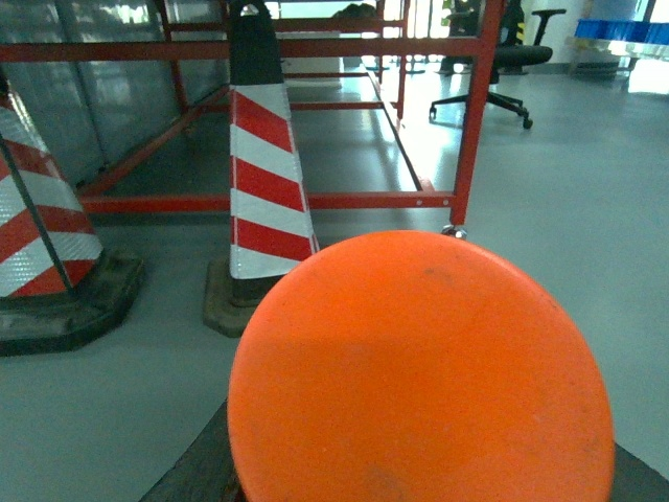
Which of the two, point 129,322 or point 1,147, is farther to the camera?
point 129,322

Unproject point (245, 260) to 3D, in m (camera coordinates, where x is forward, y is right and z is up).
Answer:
(0.962, -0.224, 0.001)

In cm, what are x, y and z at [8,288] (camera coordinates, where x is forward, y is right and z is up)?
(90.8, -72.6, -5.8)

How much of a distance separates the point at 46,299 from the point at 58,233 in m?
0.15

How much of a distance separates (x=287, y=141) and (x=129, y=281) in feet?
1.79

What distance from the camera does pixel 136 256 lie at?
115.6 cm

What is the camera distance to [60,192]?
940mm

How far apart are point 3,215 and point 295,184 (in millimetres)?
593

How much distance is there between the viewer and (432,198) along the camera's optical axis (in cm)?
127.8

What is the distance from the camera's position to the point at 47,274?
91.0cm

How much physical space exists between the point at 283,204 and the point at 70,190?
20.31 inches

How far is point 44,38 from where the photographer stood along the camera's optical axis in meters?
1.39

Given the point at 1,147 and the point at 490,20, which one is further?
the point at 490,20

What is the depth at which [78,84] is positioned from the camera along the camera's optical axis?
157.0 centimetres

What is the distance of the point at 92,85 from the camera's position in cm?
165.2

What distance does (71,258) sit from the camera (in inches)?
37.39

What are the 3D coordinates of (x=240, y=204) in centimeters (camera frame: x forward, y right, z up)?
(90.9, -22.1, 12.3)

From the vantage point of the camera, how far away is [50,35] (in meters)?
1.43

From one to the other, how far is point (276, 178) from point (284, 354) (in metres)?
0.86

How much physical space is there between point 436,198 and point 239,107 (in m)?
0.67
